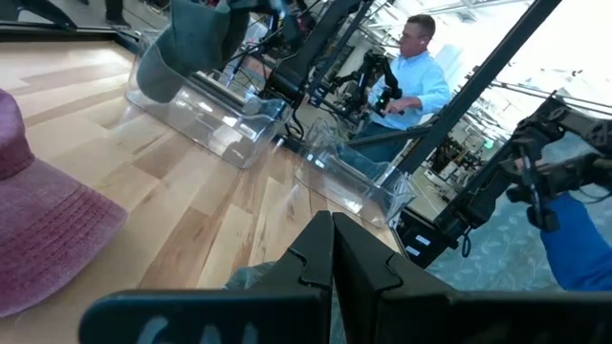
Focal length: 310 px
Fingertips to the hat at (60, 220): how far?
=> Approximately 8.9 cm.
